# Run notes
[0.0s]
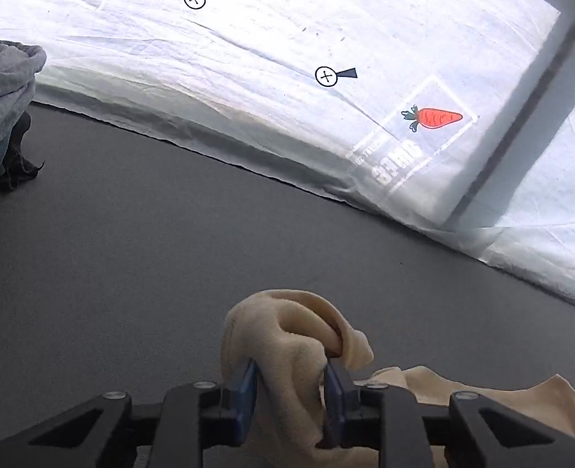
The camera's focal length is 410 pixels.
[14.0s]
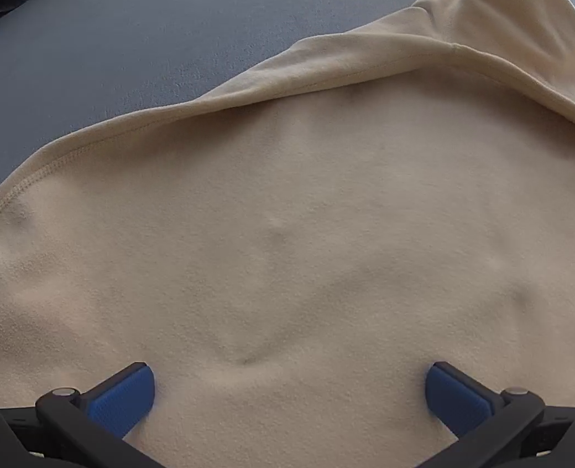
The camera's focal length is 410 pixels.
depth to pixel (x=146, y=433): 125 mm.
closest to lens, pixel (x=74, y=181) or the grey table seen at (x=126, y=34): Pixel (x=74, y=181).
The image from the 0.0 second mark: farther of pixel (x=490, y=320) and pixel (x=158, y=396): Pixel (x=490, y=320).
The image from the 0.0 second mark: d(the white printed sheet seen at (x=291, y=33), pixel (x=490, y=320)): 427 mm.
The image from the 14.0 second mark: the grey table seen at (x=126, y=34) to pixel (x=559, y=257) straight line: 311 mm.
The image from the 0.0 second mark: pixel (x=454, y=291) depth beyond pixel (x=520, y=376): 74 mm.
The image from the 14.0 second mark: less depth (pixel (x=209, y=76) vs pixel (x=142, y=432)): Pixel (x=142, y=432).
